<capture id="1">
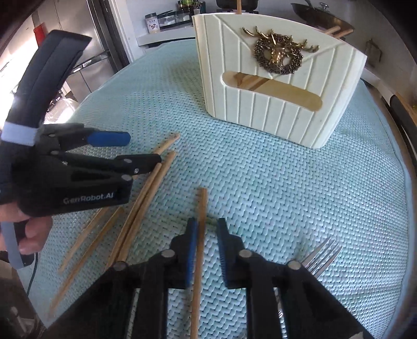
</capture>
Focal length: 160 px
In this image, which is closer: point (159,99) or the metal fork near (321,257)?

The metal fork near (321,257) is nearer the lens.

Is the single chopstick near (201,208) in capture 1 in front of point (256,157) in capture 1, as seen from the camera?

yep

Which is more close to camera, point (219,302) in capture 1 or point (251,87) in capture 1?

Closer: point (219,302) in capture 1

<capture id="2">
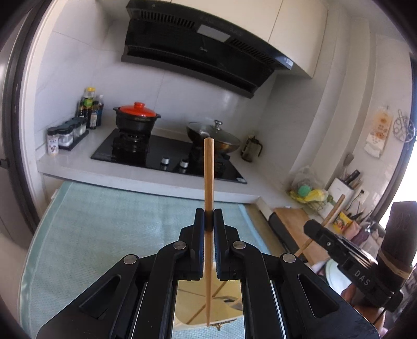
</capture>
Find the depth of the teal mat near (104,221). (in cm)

It's roughly 39.9 centimeters from the lens.

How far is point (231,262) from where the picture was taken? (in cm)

Estimated at 7.8 centimeters.

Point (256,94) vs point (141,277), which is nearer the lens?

Point (141,277) is the nearer one.

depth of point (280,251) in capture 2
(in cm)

Around 54.0 centimeters.

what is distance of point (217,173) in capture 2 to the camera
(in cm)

Close to 80.9 centimeters.

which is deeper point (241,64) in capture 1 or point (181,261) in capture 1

I think point (241,64) in capture 1.

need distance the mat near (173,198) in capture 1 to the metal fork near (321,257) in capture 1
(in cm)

Estimated: 14.2 centimeters.

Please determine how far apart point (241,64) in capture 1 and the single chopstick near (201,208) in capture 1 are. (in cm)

Close to 12.6 centimeters.

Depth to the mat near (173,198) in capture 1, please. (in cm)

13.9 centimeters.

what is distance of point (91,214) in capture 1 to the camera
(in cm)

About 13.9 centimeters.

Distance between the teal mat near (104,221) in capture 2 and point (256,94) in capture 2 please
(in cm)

Estimated: 120.9 centimeters.

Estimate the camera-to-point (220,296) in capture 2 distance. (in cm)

Somewhere near 25.5 centimeters.

